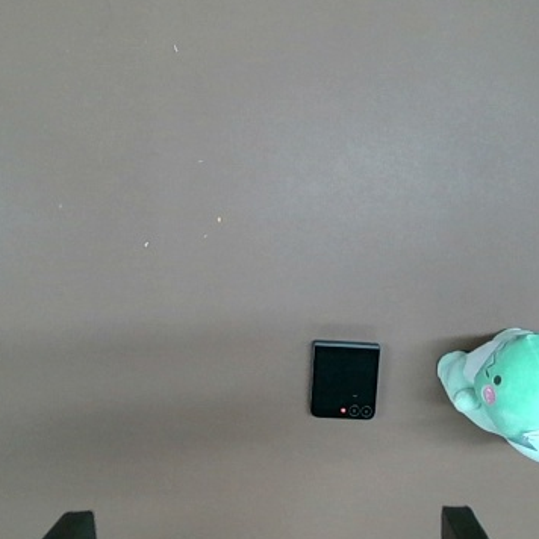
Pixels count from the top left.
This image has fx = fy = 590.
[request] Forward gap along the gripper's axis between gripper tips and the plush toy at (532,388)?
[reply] About 11.7 in along the axis.
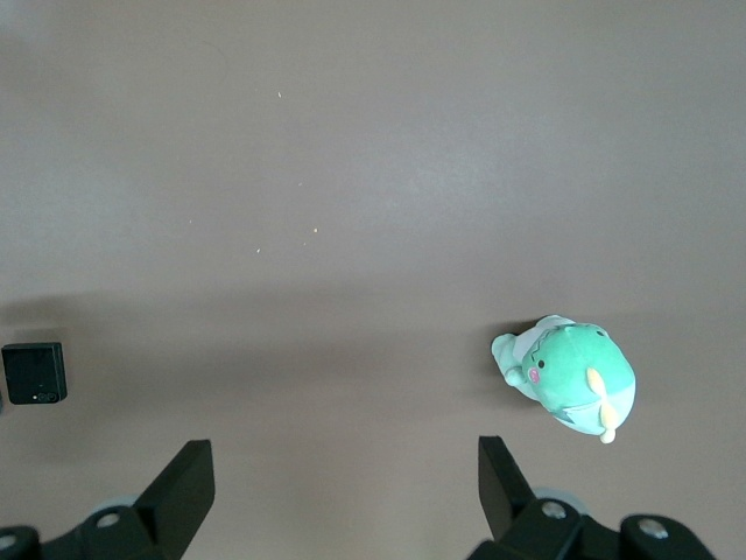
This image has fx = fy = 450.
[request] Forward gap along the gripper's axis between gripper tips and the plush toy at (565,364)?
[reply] About 10.6 in along the axis.
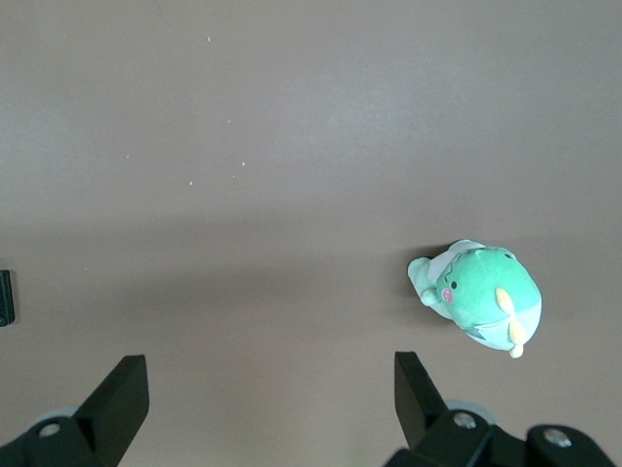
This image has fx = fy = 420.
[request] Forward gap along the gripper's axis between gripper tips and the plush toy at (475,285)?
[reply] About 10.8 in along the axis.
